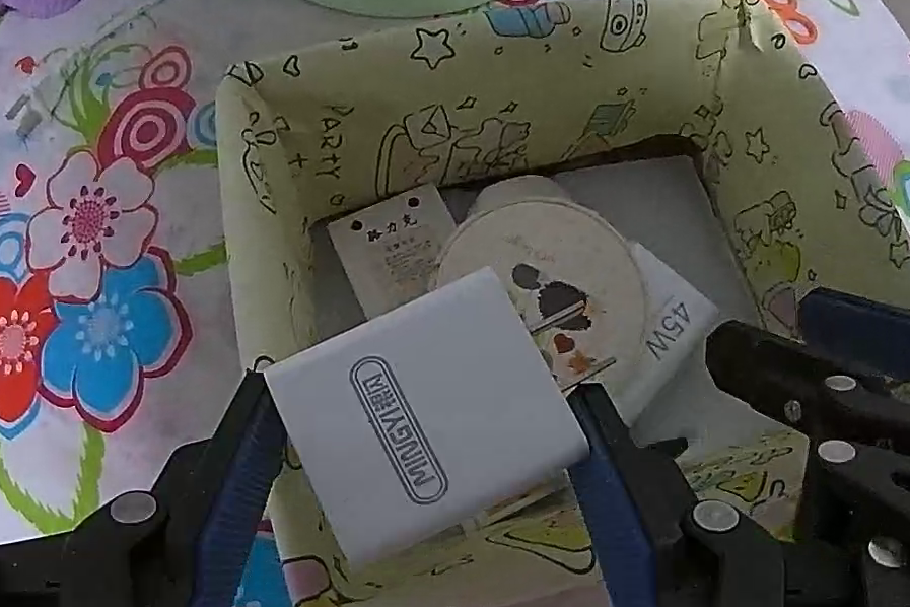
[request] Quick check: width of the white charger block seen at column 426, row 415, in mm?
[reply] Close to 44 millimeters.
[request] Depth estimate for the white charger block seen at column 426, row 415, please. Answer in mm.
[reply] Close to 100 millimeters.
